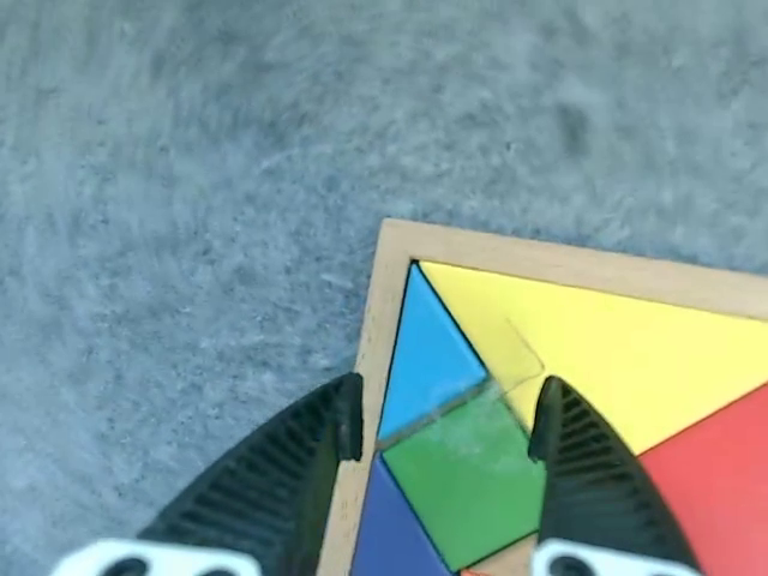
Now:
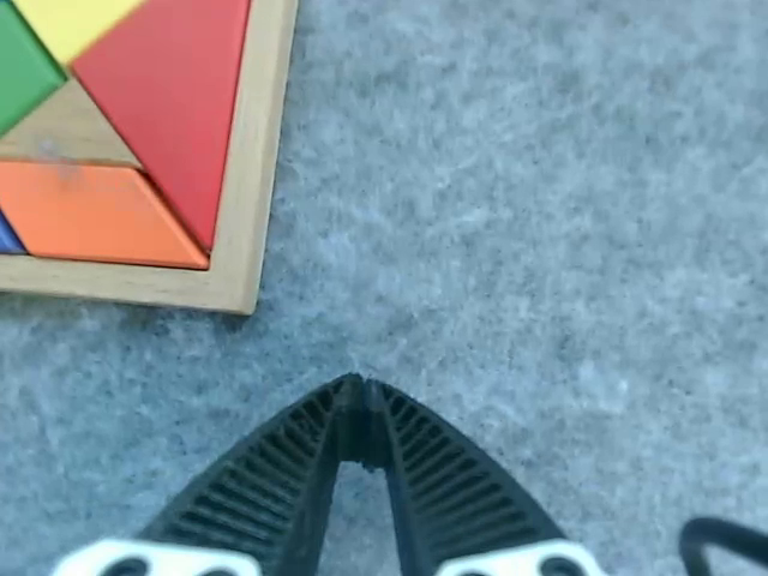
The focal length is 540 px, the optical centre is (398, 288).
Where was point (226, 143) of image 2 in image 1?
out of view
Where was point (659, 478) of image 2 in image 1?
out of view
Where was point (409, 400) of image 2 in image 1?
on the gripper
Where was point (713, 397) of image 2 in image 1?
out of view
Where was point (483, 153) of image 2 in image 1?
out of view
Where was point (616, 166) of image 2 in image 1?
out of view
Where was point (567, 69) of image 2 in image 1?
out of view
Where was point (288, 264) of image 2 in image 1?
out of view
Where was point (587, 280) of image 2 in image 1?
out of view
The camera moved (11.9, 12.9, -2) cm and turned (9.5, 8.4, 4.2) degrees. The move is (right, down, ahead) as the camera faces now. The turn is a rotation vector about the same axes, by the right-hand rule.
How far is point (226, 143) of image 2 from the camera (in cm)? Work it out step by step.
In image 1: out of view, so can't triangulate
Depth ≈ 14.0 cm
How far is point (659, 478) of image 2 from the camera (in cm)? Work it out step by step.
In image 1: out of view, so can't triangulate
Depth ≈ 12.5 cm
